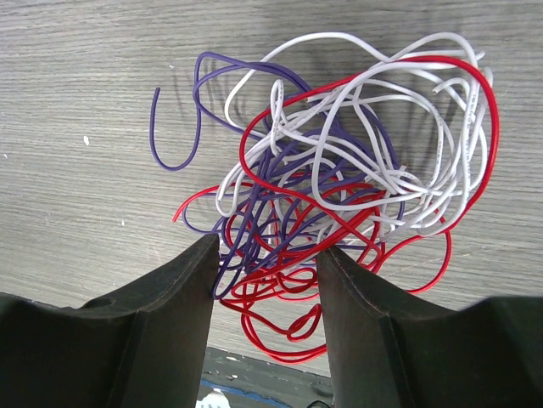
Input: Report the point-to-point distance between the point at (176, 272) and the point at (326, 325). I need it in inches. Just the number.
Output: 2.3
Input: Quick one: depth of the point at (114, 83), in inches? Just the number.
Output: 6.8
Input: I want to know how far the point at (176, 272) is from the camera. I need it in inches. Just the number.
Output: 3.9
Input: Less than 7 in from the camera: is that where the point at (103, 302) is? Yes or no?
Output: Yes
